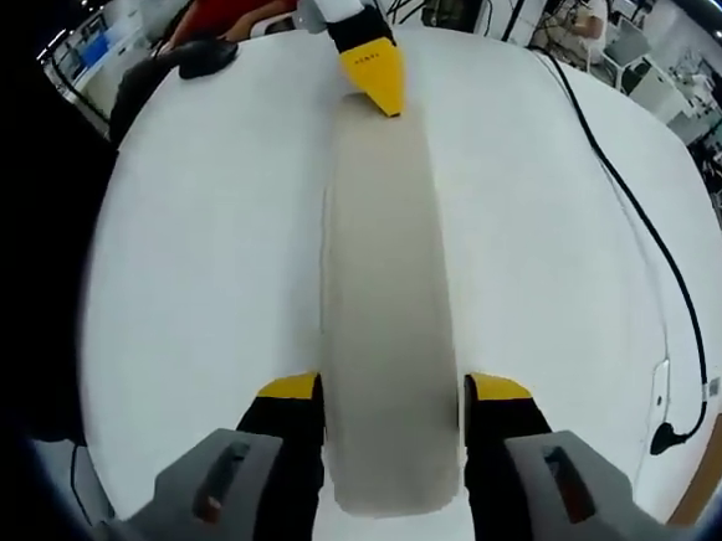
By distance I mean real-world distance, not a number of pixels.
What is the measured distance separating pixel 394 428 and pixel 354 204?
10.6 cm

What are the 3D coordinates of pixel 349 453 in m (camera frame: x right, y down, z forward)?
(-0.007, 0.078, 0.093)

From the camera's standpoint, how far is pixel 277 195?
0.157 meters

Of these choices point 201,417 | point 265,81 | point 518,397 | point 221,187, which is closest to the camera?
point 518,397

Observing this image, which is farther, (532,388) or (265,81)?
(265,81)

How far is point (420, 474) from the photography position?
3.37 inches

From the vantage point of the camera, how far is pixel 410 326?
0.110m

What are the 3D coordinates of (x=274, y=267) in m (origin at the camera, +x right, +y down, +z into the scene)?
(-0.050, -0.002, 0.144)

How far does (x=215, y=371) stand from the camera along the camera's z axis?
0.423 feet

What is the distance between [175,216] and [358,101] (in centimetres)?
15.7

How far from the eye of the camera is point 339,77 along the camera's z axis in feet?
0.631

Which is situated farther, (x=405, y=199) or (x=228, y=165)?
(x=228, y=165)

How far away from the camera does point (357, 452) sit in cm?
9.3

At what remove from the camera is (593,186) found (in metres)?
0.156

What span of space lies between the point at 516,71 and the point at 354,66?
0.233 metres

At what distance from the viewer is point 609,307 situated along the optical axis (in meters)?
0.129

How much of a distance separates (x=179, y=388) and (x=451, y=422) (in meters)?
0.158

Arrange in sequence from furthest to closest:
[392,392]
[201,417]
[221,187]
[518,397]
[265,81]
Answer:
[265,81] > [221,187] > [201,417] > [392,392] > [518,397]

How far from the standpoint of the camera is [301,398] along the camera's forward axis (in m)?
0.089

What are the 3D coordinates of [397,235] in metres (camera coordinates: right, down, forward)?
(0.017, -0.017, 0.122)

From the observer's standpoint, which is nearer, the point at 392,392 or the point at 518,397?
the point at 518,397

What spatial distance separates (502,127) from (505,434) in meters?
0.218

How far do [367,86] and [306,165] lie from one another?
6.5cm
